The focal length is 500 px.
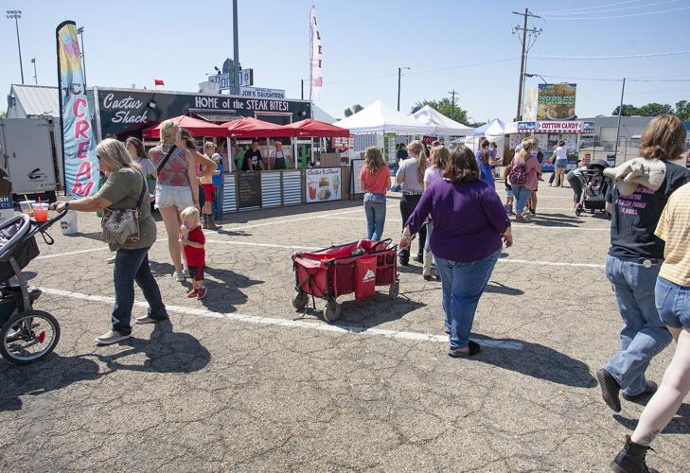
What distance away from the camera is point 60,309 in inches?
211

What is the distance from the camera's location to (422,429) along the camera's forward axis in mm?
3121

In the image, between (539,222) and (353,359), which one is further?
(539,222)

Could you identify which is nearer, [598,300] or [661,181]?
[661,181]

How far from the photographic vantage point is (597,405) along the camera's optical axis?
3367 mm

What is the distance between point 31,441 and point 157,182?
3614 mm

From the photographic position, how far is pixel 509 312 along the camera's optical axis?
17.0ft

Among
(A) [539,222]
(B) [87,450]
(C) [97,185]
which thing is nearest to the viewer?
(B) [87,450]

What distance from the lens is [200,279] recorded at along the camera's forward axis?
223 inches

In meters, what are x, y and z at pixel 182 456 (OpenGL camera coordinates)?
(-0.94, -1.28, -2.89)

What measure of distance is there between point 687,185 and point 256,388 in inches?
117

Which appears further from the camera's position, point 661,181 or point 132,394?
point 132,394

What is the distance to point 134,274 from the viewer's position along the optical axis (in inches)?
176

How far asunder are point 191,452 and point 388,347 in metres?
1.93

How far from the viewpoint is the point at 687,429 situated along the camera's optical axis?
306cm

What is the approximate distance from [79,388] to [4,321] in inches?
38.4

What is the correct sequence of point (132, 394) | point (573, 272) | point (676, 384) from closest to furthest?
point (676, 384)
point (132, 394)
point (573, 272)

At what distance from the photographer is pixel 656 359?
402 centimetres

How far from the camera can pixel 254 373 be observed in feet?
12.8

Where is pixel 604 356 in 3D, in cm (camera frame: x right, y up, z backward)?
(214, -99, -412)

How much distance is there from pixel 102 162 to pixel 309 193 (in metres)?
10.2

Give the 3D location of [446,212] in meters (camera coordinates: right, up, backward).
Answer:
(0.79, 0.19, -3.88)

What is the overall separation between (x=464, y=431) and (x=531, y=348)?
149 centimetres
